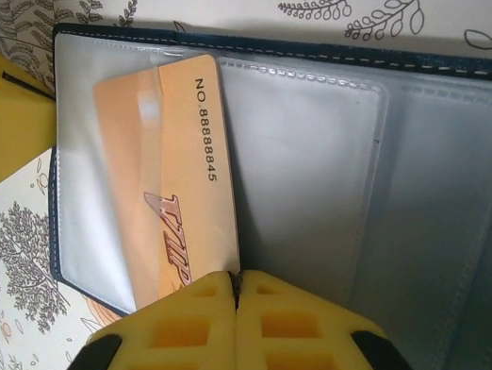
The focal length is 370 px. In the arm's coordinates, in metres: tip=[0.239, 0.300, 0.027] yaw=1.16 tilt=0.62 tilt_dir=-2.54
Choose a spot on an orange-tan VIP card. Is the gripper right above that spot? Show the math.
Orange-tan VIP card: at (172, 179)
Where the gripper would land: (256, 272)
Error right in the picture ~ -0.022 m
Error up in the picture ~ 0.025 m
Picture right, in the arm's axes = (cos(yaw), sin(yaw)) = (cos(1.16), sin(1.16)) = (0.399, 0.917)
Picture up, in the arm's axes = (-sin(yaw), cos(yaw)) = (-0.917, 0.399)
Move = error right * picture right + error up * picture up = -0.022 * (0.399, 0.917) + 0.025 * (-0.917, 0.399) = (-0.032, -0.010) m
Goal = tip + move = (0.239, 0.300) + (-0.032, -0.010) = (0.207, 0.290) m
Length of the move = sqrt((-0.032)**2 + (-0.010)**2) = 0.034 m
Lined up (within 0.02 m)? 0.034 >= 0.02, so no
